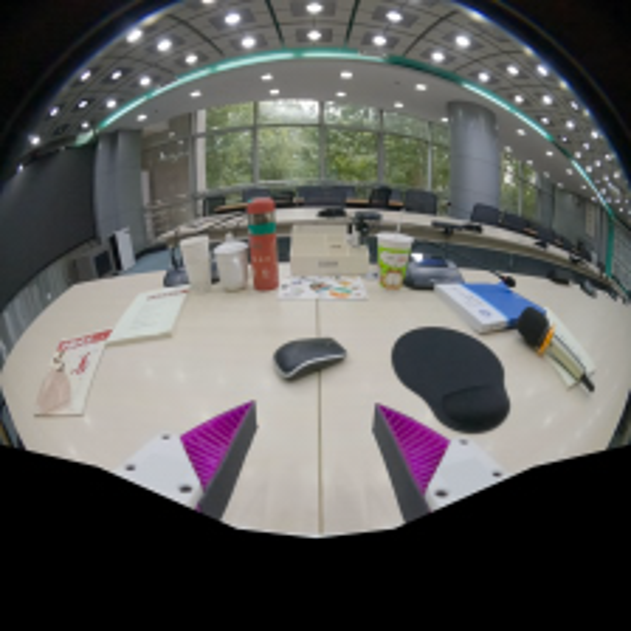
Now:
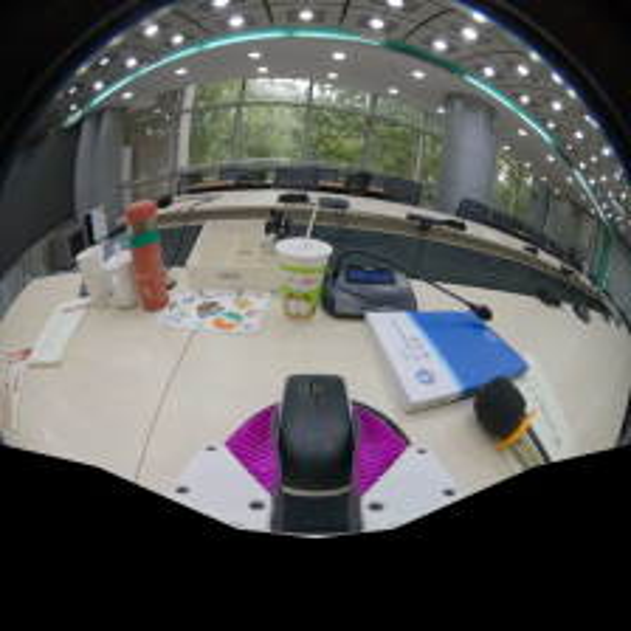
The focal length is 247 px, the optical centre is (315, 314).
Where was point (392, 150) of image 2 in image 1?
[401, 163]
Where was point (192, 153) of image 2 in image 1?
[208, 177]
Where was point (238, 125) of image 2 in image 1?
[255, 147]
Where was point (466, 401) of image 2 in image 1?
[512, 330]
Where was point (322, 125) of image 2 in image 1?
[331, 143]
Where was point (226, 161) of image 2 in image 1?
[244, 184]
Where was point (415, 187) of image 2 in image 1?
[431, 197]
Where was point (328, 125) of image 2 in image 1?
[336, 142]
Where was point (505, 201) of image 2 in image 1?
[514, 202]
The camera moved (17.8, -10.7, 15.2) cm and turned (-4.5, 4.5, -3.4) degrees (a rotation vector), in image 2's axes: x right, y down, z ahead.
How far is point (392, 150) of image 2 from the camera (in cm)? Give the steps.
Same point in image 1: (401, 163)
Lens distortion: too large to triangulate
Depth by eye ≈ 432.9 cm
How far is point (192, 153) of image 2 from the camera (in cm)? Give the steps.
Same point in image 1: (208, 177)
Lens distortion: too large to triangulate
Depth by eye ≈ 385.6 cm
